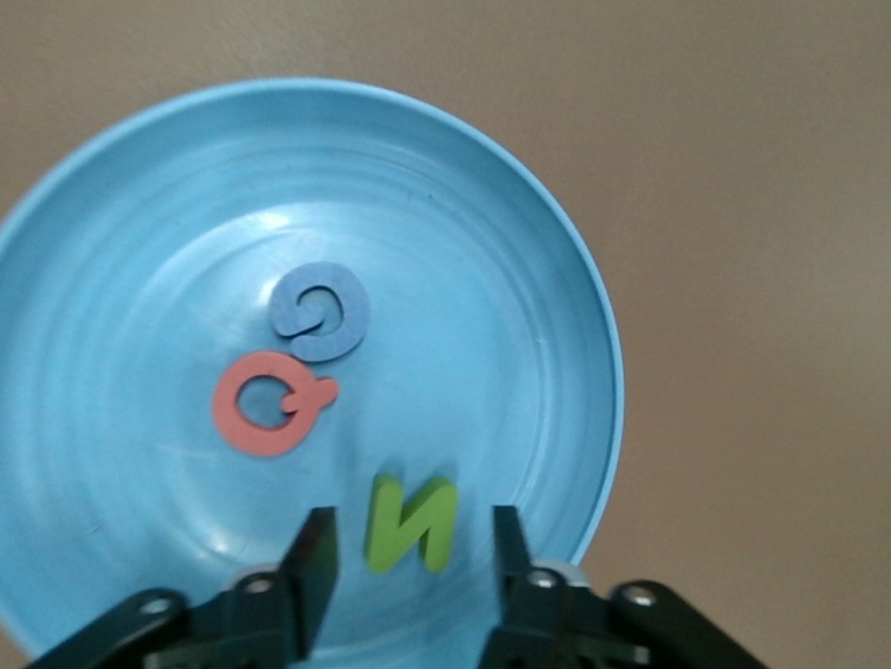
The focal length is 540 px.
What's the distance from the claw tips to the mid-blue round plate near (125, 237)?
0.123 m

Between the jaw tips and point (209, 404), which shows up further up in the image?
point (209, 404)

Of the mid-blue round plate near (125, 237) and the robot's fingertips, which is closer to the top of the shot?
the mid-blue round plate near (125, 237)

